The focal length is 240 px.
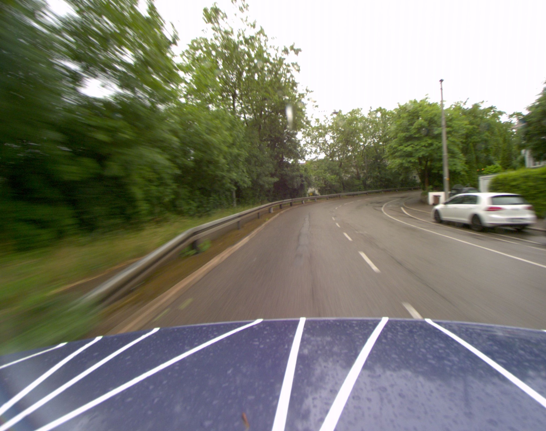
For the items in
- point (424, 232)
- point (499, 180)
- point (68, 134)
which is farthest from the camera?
point (499, 180)

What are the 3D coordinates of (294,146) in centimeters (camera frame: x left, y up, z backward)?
(-263, 778, -2667)

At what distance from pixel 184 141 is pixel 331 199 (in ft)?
94.0

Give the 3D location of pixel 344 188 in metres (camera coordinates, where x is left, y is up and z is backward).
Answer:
(-13.67, 5.05, -44.03)

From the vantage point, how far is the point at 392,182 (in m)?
47.7

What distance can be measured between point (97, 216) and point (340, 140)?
3608cm

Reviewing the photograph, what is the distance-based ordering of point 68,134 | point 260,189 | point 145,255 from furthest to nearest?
point 260,189, point 145,255, point 68,134

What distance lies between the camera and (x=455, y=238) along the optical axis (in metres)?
9.44

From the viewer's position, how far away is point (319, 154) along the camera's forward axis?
45131 millimetres

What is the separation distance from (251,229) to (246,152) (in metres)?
8.12

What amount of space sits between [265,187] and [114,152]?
15259 millimetres

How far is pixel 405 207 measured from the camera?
21314 mm

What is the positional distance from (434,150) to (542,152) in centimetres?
812

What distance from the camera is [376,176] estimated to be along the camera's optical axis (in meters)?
48.6

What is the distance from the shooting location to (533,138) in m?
18.3

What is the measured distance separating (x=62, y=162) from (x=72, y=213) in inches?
109

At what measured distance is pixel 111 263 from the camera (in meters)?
5.75

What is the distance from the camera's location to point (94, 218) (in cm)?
760

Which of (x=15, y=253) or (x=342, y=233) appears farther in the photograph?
(x=342, y=233)

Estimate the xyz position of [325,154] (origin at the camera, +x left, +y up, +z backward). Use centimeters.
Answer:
(-992, 1129, -4356)

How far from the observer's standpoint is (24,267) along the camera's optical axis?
19.6 feet

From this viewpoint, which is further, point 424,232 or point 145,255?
point 424,232

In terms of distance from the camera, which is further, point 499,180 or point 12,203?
point 499,180
